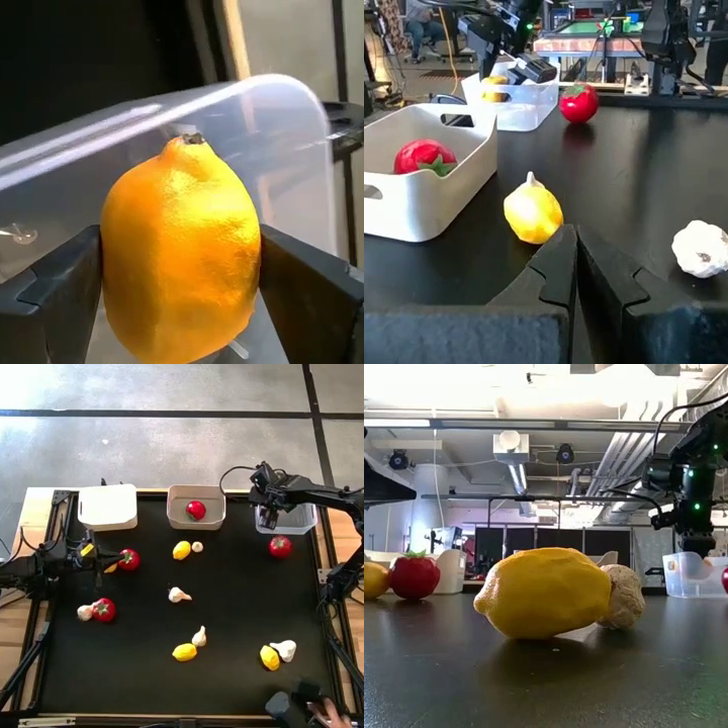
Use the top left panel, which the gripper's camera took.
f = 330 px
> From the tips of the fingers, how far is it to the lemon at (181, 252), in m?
0.025 m.
